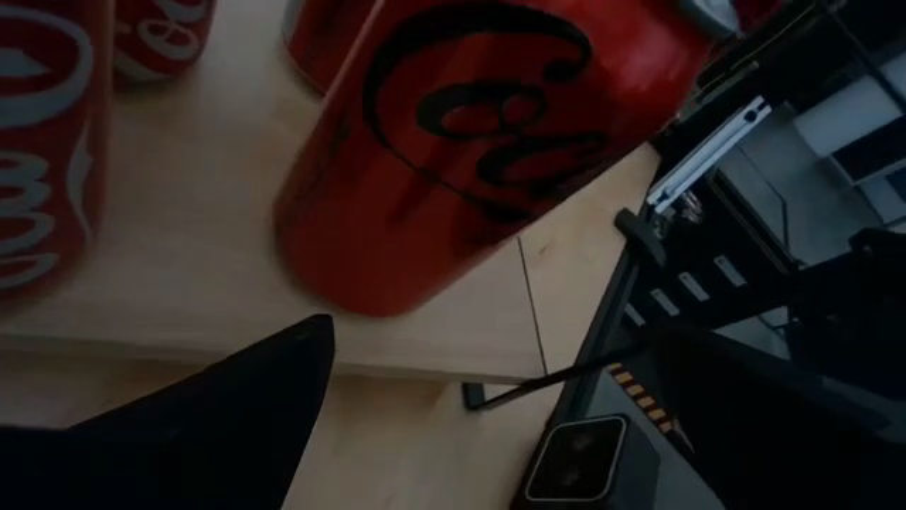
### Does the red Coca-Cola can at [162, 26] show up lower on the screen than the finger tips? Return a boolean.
false

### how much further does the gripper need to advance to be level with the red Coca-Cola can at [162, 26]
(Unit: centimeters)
5.2

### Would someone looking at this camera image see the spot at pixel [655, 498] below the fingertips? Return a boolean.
true

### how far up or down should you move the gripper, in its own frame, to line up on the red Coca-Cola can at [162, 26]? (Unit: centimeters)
up: 7.4

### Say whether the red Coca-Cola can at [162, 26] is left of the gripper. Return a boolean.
true

